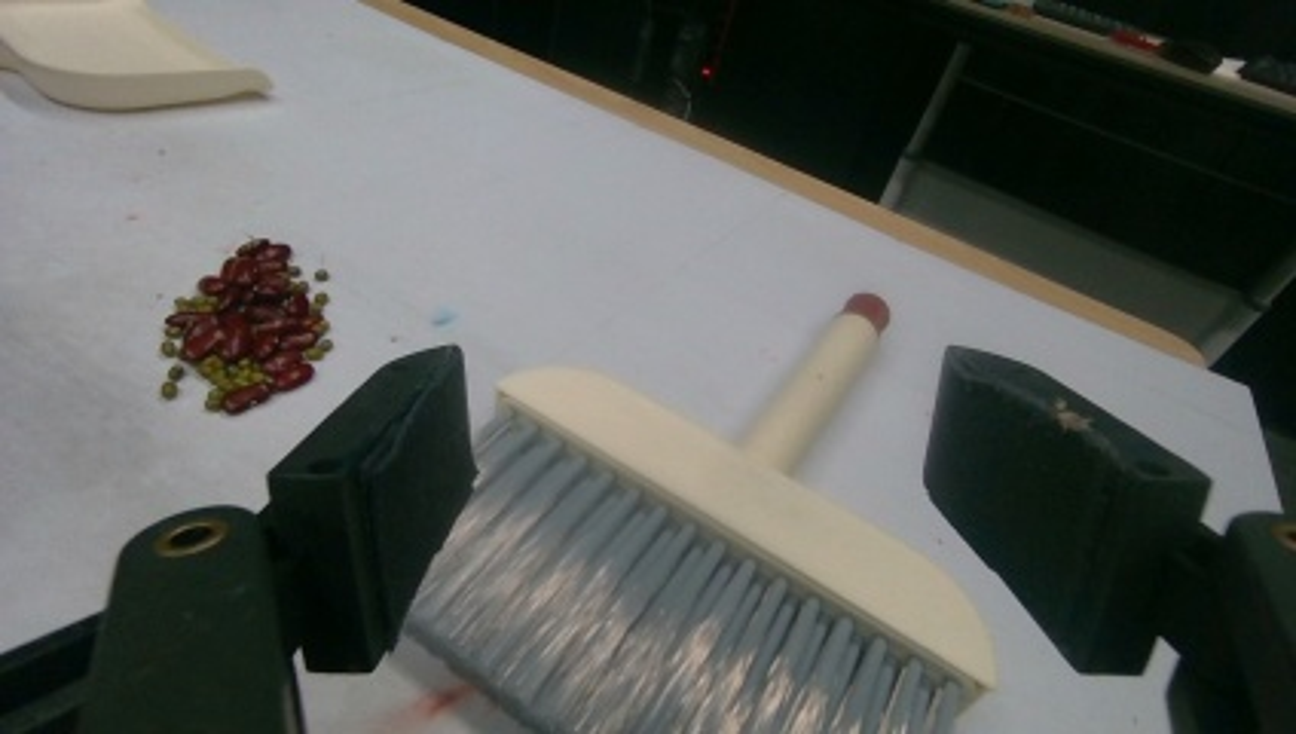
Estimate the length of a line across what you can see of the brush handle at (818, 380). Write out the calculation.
Real size ≈ 2.1 cm
Endpoints: (799, 366), (841, 397)
Apparent size = √((841 − 799)² + (397 − 366)²) = 52 px
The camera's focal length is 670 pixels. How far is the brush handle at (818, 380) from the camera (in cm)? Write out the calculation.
Distance = focal length × real size ÷ apparent size = 670 × 2.1 ÷ 52 = 27.1 cm
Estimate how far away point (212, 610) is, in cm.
5.3
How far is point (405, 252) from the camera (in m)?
0.296
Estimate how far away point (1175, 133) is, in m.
1.299
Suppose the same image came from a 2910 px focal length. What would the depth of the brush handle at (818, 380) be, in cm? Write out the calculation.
Distance = focal length × real size ÷ apparent size = 2910 × 2.1 ÷ 52 = 117.5 cm
